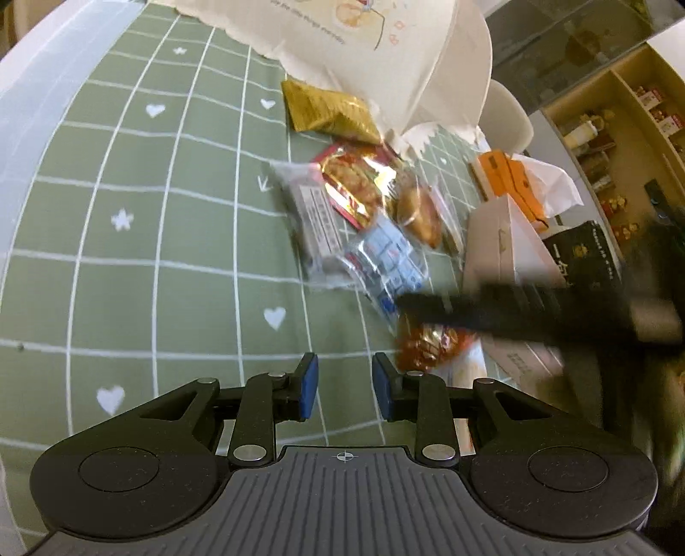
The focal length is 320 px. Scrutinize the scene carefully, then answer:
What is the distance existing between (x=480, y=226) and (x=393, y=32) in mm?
271

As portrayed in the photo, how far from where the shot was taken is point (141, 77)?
18.1 cm

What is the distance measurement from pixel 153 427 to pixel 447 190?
0.425m

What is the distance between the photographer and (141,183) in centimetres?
16.3

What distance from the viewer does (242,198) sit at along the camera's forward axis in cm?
20.5

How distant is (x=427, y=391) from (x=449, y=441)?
0.025 metres

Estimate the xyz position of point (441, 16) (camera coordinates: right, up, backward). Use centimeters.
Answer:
(12.4, 33.7, -28.6)

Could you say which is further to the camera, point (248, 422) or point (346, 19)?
point (346, 19)

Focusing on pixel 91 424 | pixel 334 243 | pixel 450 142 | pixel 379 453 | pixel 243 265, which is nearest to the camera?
pixel 379 453

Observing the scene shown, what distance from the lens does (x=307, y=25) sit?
281 millimetres

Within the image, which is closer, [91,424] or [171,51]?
[91,424]

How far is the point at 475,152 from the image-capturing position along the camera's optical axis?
573mm

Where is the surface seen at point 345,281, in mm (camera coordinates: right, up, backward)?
(2, 1, -237)

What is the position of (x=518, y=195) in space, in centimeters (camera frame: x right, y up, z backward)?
(28.2, 14.1, -44.9)

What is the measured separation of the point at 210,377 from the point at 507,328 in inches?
5.80

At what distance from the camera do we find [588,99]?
0.990m

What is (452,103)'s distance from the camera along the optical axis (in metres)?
0.592

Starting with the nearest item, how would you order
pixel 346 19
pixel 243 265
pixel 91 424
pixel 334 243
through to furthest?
pixel 91 424 → pixel 243 265 → pixel 334 243 → pixel 346 19

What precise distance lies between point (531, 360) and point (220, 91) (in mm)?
414

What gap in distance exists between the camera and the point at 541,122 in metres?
1.145

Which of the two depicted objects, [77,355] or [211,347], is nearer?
[77,355]

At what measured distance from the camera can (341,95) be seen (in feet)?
0.927

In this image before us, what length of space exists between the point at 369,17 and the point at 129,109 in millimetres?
288
